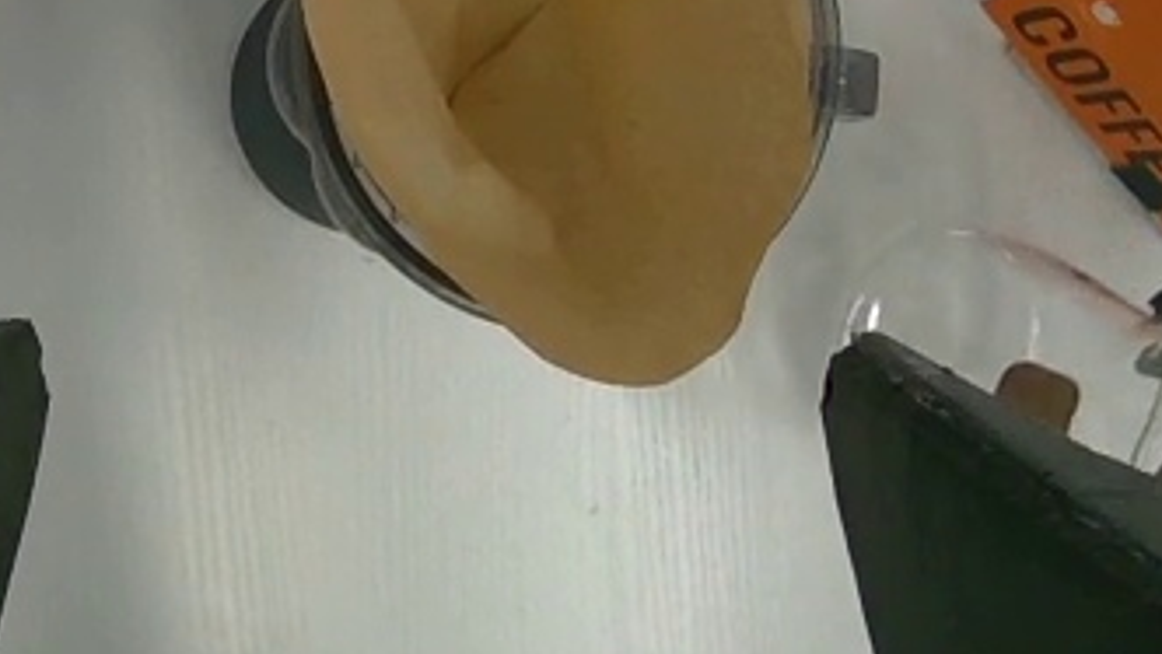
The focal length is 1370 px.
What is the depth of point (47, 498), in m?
0.433
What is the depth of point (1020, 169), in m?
0.511
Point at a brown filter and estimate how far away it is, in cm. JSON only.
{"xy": [558, 15], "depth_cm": 28.8}
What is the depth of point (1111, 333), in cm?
52.0
